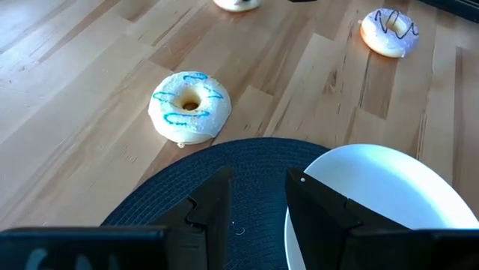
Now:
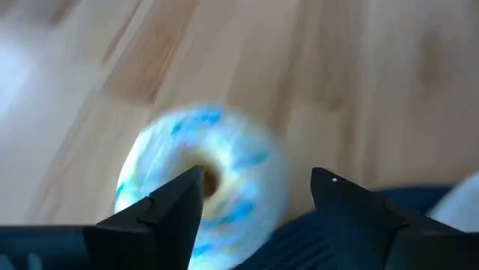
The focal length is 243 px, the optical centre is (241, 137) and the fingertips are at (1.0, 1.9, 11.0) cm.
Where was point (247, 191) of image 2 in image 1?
[209, 107]
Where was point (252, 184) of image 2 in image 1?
[213, 105]
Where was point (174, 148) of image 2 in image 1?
[182, 85]
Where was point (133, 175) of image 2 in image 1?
[160, 90]
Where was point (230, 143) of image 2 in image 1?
[208, 88]
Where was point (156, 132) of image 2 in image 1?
[175, 77]
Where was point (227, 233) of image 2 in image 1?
[194, 121]
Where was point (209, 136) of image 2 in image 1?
[199, 83]
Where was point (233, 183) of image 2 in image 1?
[205, 103]
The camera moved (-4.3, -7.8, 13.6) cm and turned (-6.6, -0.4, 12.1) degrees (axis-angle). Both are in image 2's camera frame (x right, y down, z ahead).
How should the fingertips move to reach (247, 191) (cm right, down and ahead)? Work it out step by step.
Match in image 1: (209, 107)
Lens distortion: small
Corrected for the turn = (209, 107) rotated by (6.6, 0.4, -12.1) degrees = (201, 86)
Parallax in y = 86 − 191 = -105 px
Pixels from centre = 86 − 137 = -51 px
Depth = (focal length × move down − pixels from centre × move ahead) / parallax = (243 × (-7.8) − (-51) × 13.6) / (-105) = (-1895.4 − (-693.6)) / (-105) = -1201.8 / (-105) = 11.4 cm
Right of the camera = (x − centre x) × depth / focal length = (247 − 241) × 11.4 / 243 = 0.3 cm
Down from the camera = (y − centre y) × depth / focal length = (191 − 137) × 11.4 / 243 = 2.5 cm
From the fingertips = (right, down, depth) − fingertips = (0.3, 2.5, 11.4) − (1.0, 1.9, 11.0) = (-0.7, 0.6, 0.4) cm
Would closing now pinch that exact spot? yes
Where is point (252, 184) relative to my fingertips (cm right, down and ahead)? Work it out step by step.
Match in image 1: (213, 105)
Lens distortion: small
Corrected for the turn = (213, 105) rotated by (6.6, 0.4, -12.1) degrees = (205, 83)
Parallax in y = 83 − 184 = -101 px
Pixels from centre = 83 − 137 = -54 px
Depth = (focal length × move down − pixels from centre × move ahead) / parallax = (243 × (-7.8) − (-54) × 13.6) / (-101) = (-1895.4 − (-734.4)) / (-101) = -1161 / (-101) = 11.5 cm
Right of the camera = (x − centre x) × depth / focal length = (252 − 241) × 11.5 / 243 = 0.5 cm
Down from the camera = (y − centre y) × depth / focal length = (184 − 137) × 11.5 / 243 = 2.2 cm
From the fingertips = (right, down, depth) − fingertips = (0.5, 2.2, 11.5) − (1.0, 1.9, 11.0) = (-0.5, 0.3, 0.5) cm
Would closing now pinch that exact spot? yes
